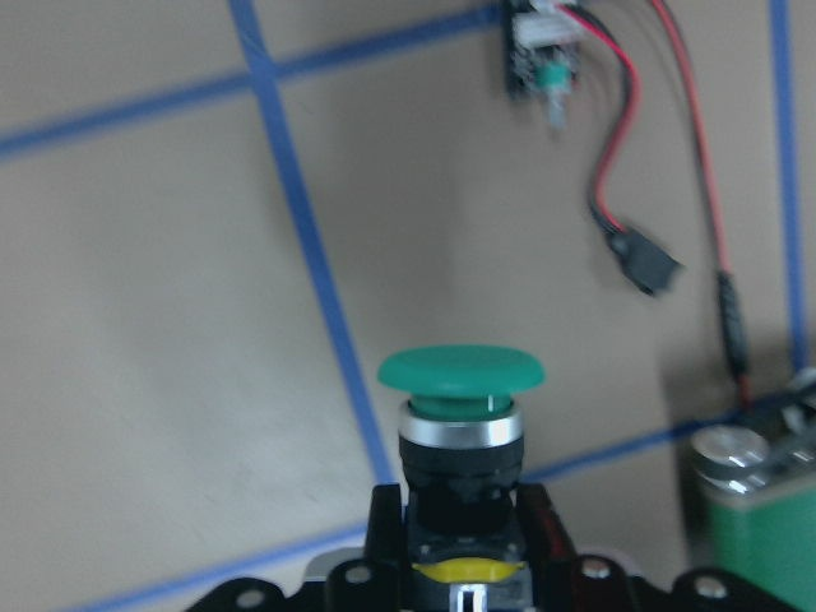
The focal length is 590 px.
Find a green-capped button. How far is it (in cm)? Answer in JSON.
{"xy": [454, 381], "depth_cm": 13.4}
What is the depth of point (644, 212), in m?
0.300
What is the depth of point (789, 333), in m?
0.329
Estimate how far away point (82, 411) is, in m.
0.287
